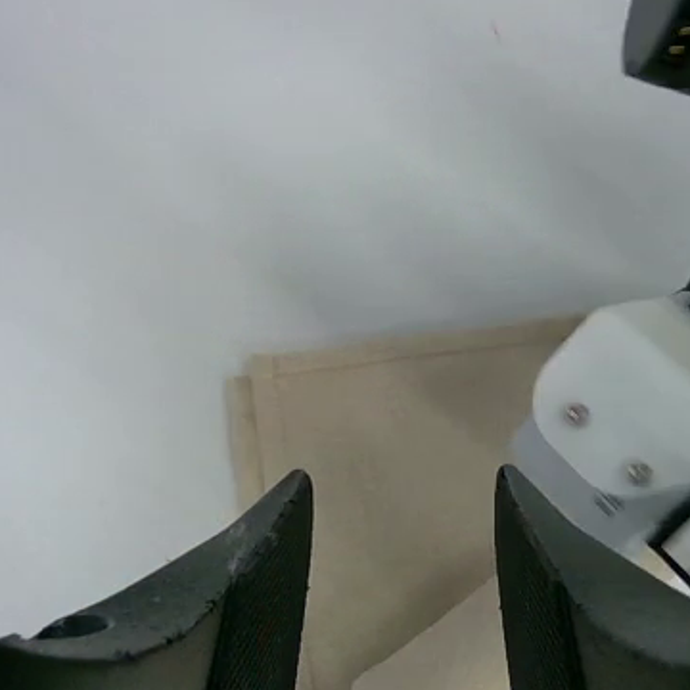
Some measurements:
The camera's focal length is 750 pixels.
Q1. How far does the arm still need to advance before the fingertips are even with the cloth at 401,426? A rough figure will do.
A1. 11cm along the approach axis.

